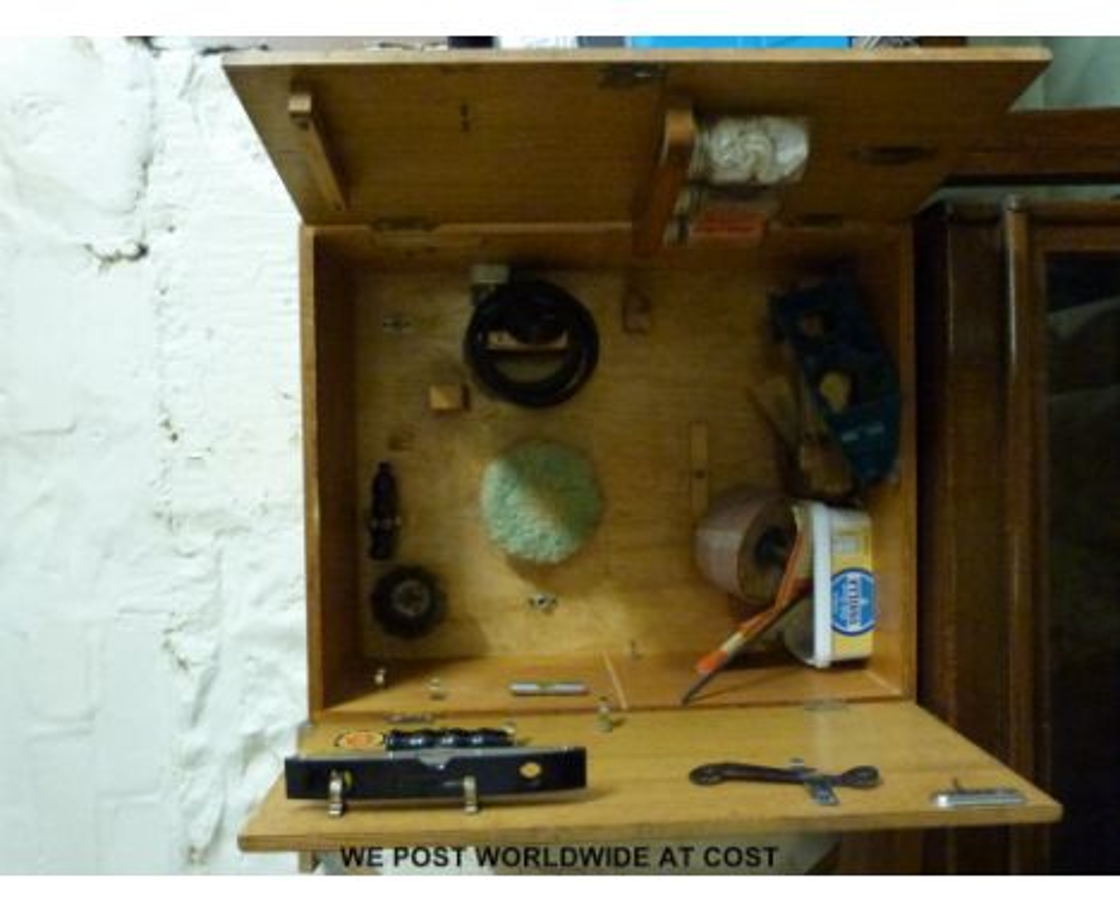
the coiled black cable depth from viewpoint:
1.5 metres
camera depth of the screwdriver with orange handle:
1.4 metres
